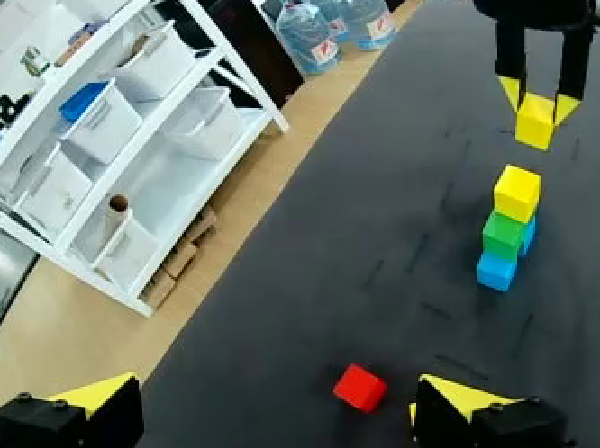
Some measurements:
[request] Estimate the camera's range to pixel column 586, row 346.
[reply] About 23.7 cm.
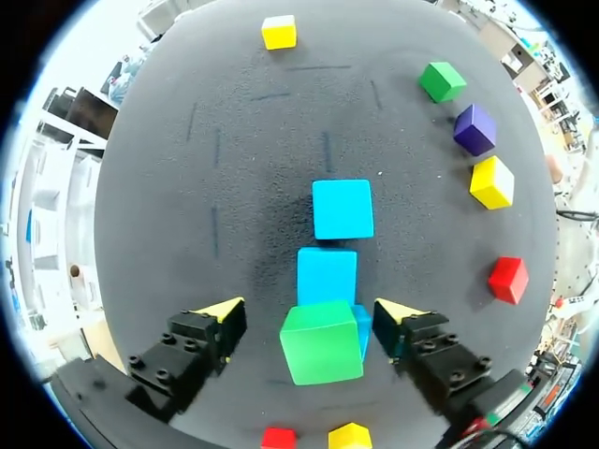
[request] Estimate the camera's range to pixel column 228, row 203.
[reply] About 12.9 cm.
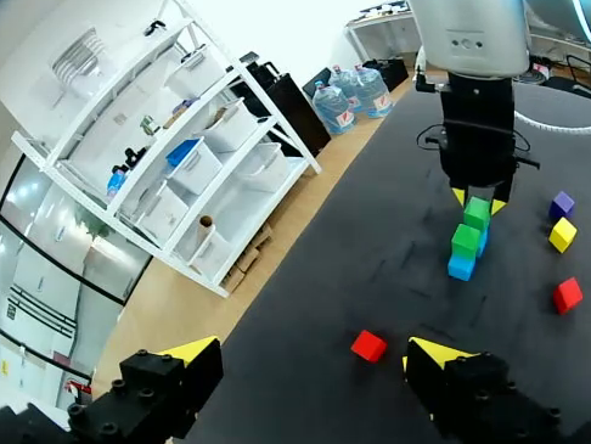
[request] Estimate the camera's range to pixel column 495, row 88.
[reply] About 14.2 cm.
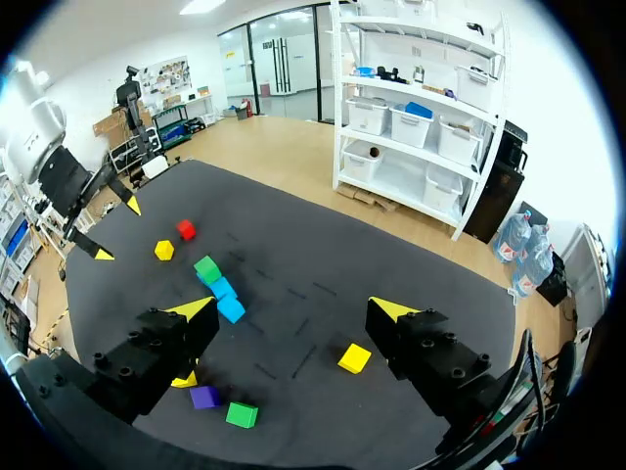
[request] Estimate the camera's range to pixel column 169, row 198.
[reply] About 54.8 cm.
